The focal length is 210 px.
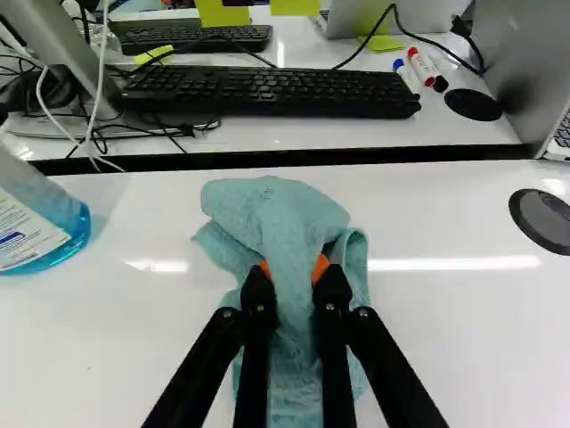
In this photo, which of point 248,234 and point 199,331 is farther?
point 199,331

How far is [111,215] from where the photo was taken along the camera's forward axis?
0.248m

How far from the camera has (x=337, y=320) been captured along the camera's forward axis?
0.117m

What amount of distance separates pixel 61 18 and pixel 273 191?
33.7 centimetres

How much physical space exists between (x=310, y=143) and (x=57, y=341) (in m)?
0.342

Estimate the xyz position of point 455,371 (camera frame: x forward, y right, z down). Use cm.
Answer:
(17.0, 13.2, 12.1)

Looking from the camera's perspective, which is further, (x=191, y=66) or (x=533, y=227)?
(x=191, y=66)

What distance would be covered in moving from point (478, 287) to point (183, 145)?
38.7 centimetres

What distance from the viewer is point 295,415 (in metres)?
0.132

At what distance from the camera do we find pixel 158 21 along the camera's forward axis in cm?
51.7

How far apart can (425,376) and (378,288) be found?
0.074 metres

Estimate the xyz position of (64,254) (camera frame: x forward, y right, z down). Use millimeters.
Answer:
(213, -235, 33)

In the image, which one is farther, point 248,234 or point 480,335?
point 480,335

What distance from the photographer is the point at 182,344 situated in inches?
7.11

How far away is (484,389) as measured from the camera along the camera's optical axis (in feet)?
0.534

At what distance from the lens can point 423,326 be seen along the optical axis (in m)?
0.187

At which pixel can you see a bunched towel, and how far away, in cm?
[282,209], 13.0 cm

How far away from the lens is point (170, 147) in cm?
29.7

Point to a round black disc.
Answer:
(546, 220)
